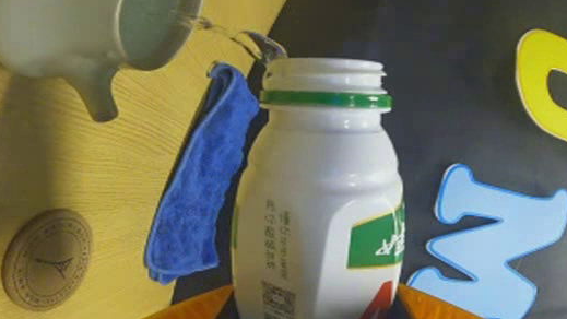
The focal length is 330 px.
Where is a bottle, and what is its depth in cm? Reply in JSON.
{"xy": [320, 197], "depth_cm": 9.0}
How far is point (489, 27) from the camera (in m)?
0.450
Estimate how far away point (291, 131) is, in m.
0.095
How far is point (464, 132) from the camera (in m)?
0.472
